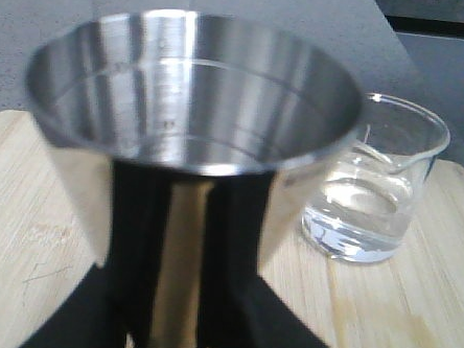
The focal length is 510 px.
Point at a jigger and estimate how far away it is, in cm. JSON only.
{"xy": [194, 128], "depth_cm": 9.5}
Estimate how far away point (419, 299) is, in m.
0.209
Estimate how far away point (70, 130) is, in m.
0.081
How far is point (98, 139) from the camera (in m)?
0.088
